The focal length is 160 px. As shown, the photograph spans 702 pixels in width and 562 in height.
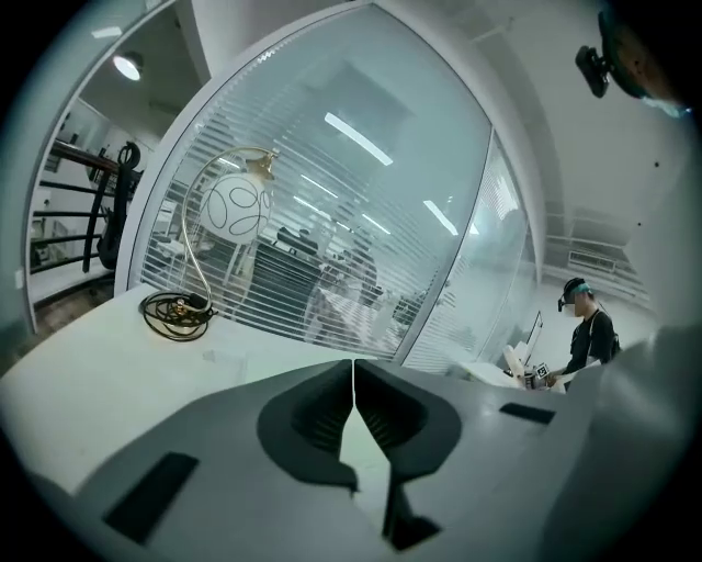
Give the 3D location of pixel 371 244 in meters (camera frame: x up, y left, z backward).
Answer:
(0.117, -0.061, -0.512)

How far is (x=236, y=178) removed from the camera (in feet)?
0.672

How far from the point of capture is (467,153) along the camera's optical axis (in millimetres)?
588

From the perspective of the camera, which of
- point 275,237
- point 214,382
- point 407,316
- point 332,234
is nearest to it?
point 214,382

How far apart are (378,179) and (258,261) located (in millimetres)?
424

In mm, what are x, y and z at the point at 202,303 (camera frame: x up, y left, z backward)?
(-48, 323, -285)

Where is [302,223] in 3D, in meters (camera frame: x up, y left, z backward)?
(0.152, 0.130, -0.410)

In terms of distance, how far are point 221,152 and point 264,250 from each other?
0.915 feet

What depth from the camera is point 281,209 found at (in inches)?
14.91

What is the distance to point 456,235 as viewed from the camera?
0.665m

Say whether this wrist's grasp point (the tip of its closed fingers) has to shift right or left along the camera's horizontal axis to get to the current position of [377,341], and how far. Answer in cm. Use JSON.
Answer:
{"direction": "right", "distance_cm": 9.5}

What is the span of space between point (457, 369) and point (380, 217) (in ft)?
3.928

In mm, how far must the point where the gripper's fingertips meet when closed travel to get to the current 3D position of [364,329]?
492

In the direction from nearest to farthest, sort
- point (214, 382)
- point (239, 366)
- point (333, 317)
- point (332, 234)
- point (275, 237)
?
point (214, 382), point (239, 366), point (275, 237), point (332, 234), point (333, 317)

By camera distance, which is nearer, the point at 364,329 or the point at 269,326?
the point at 269,326

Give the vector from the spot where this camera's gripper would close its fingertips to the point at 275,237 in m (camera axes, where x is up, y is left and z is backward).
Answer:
(0.164, 0.200, -0.280)

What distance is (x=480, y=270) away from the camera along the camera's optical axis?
0.820 meters

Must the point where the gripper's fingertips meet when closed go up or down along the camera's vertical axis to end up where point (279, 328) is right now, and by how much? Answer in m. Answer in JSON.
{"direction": "down", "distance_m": 0.083}

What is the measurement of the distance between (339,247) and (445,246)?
1.577 ft

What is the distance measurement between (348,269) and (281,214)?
243mm

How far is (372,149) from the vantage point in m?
0.427

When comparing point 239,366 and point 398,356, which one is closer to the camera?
point 239,366

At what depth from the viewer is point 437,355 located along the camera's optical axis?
82.3 centimetres

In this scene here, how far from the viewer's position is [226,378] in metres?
0.214

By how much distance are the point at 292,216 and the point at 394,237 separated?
0.330m

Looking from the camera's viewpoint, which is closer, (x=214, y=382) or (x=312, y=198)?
(x=214, y=382)

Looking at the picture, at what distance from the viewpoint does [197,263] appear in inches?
10.02
